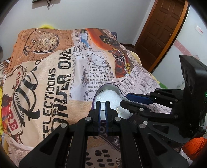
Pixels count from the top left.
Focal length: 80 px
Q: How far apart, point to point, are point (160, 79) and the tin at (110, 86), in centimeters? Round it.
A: 122 cm
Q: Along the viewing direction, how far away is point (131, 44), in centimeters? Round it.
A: 197 cm
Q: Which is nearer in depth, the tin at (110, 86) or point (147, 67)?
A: the tin at (110, 86)
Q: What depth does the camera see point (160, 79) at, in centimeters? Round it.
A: 103 cm
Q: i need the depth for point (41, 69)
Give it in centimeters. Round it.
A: 17 cm
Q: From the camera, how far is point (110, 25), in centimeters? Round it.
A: 123 cm
